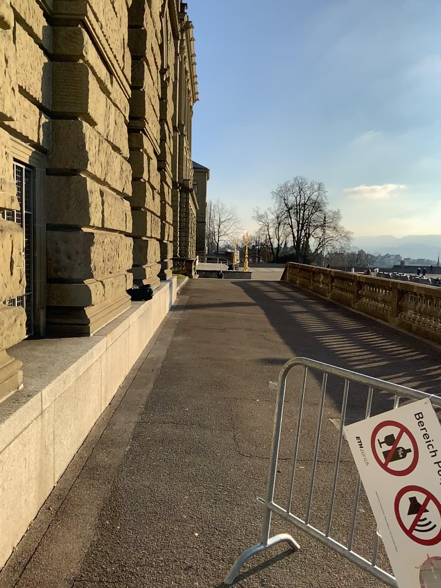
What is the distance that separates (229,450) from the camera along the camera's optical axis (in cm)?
383

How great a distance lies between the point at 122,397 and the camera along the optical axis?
16.1ft

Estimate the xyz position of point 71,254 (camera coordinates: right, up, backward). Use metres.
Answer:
(-1.40, 0.31, -4.58)

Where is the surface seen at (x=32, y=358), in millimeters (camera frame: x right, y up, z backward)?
(-1225, -463, -3184)

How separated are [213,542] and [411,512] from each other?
4.02ft

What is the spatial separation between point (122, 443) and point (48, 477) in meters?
0.98

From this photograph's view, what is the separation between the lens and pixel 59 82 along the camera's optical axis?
4.41 metres

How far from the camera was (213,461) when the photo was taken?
3623 mm

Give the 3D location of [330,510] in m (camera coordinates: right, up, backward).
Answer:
(0.70, -1.41, -3.08)

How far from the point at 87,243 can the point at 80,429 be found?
1.90 m

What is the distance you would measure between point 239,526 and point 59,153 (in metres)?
3.50

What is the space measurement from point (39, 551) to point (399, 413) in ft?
6.35

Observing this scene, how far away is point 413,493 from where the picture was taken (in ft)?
6.22

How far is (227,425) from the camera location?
14.2 ft

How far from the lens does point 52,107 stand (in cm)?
439

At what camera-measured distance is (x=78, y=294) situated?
465 cm

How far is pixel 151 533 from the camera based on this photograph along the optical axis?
2.73 meters

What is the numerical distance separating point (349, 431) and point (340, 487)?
140 centimetres
